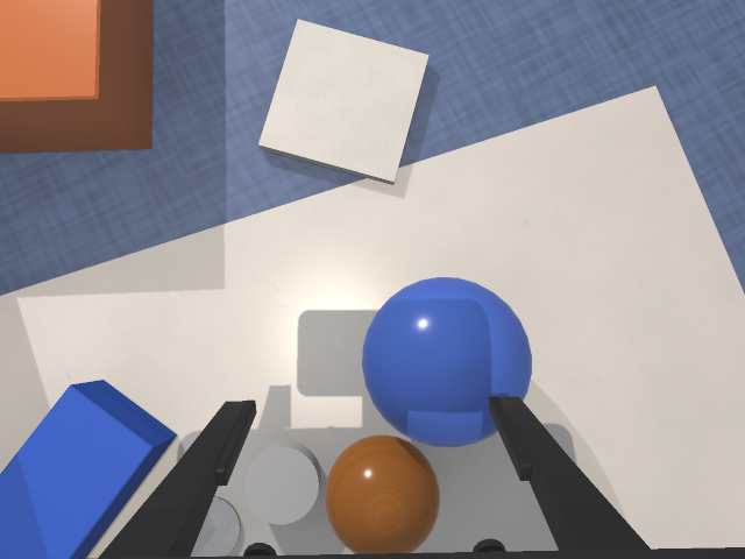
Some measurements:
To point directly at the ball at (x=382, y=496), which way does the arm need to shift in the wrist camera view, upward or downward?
In the picture, down.
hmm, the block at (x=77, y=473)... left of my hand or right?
Going by the photo, left.
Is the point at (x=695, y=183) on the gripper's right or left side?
Right.
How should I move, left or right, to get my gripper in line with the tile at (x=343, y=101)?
Left for the tile at (x=343, y=101).
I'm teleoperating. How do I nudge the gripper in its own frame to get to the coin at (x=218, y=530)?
Looks like 5.7 centimetres to the left, 7.1 centimetres down and 3.2 centimetres forward.
